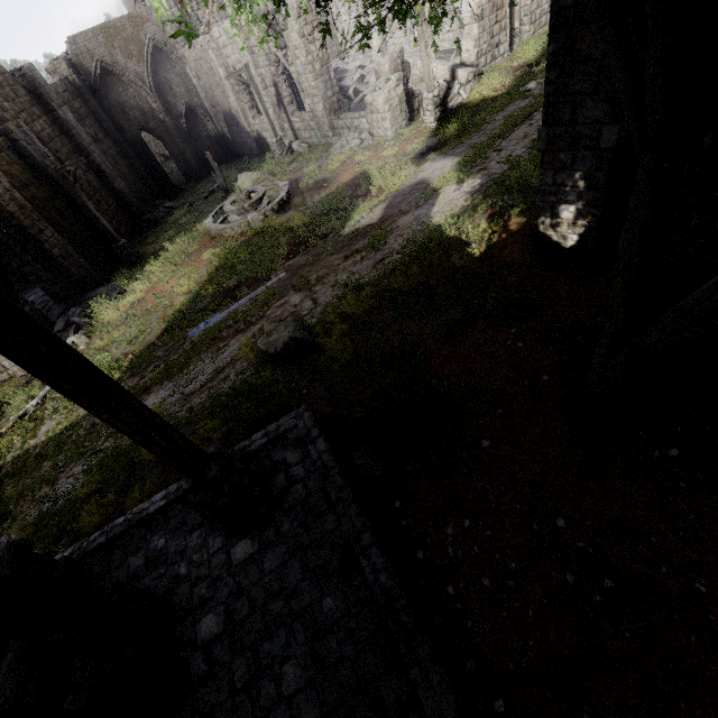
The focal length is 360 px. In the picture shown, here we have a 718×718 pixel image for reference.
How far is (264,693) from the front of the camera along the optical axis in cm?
409

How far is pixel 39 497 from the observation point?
8.61 meters

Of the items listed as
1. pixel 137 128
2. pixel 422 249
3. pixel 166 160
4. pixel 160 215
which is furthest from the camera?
pixel 166 160

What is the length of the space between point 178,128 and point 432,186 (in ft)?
83.8

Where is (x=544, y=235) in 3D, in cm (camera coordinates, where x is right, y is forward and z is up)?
(419, 811, 280)

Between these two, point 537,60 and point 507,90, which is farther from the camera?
point 537,60

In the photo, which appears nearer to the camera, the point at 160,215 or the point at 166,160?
the point at 160,215

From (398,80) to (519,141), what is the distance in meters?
7.09

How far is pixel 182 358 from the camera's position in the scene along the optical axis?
34.3ft

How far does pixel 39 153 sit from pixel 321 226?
50.1ft

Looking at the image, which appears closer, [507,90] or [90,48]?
[507,90]

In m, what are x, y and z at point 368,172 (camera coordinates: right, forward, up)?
(0.36, 13.63, 7.09)

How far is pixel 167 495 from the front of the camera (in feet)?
20.6

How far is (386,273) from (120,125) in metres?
27.1

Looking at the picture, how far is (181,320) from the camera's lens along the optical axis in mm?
12109

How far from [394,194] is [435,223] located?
2.97 meters

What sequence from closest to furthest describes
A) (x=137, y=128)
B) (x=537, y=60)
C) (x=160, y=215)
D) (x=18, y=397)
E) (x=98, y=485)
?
(x=98, y=485), (x=18, y=397), (x=537, y=60), (x=160, y=215), (x=137, y=128)

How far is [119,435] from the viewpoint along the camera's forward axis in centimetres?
909

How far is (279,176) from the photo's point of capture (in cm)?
1903

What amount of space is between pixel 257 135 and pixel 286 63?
808cm

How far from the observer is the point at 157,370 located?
34.4 ft

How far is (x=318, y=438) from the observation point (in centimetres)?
608

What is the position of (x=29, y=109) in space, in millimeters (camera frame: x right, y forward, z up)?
(-16610, 18109, 12592)
